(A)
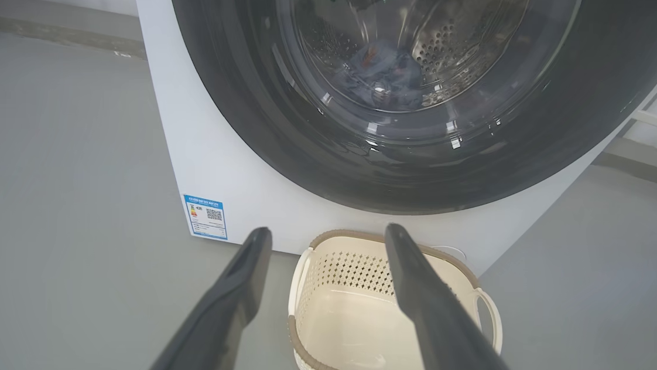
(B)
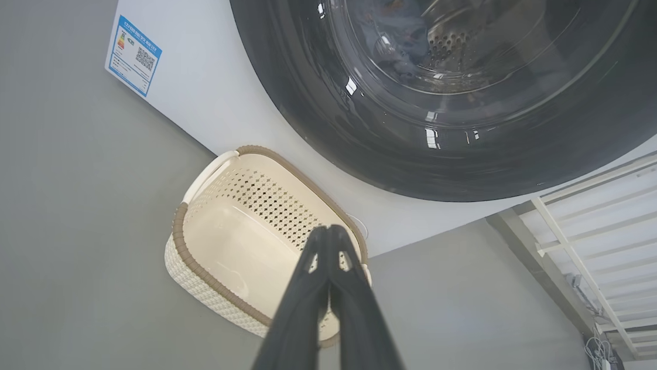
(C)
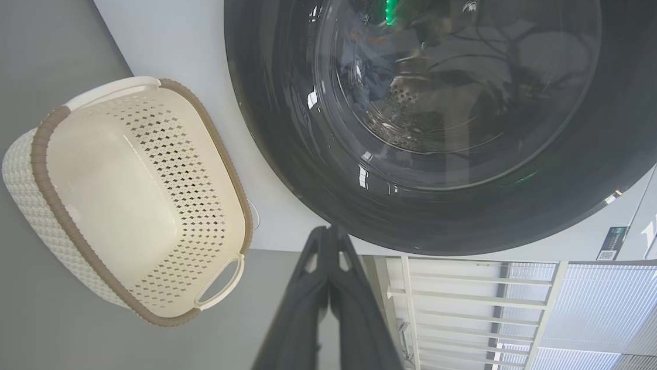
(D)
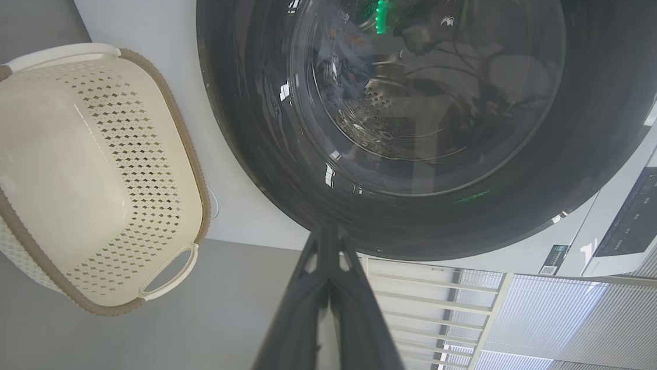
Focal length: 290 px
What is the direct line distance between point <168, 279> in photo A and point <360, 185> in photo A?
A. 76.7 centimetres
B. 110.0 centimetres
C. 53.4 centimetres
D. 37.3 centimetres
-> D. 37.3 centimetres
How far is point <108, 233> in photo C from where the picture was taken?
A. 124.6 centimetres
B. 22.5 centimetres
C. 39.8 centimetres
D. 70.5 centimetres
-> C. 39.8 centimetres
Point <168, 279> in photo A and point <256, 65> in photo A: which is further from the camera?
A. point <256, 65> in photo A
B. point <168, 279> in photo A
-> B. point <168, 279> in photo A
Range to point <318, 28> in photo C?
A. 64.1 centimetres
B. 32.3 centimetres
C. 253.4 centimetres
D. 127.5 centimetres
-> B. 32.3 centimetres
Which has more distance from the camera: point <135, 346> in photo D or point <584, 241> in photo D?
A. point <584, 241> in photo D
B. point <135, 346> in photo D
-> B. point <135, 346> in photo D
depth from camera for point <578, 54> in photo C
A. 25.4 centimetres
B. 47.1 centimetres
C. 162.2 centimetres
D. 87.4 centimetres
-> A. 25.4 centimetres
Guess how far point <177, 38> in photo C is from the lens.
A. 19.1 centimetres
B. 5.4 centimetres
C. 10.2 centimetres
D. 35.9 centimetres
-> D. 35.9 centimetres
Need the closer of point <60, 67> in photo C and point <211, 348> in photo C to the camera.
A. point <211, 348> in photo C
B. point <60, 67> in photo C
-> B. point <60, 67> in photo C
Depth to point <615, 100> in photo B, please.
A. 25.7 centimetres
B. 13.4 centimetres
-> A. 25.7 centimetres
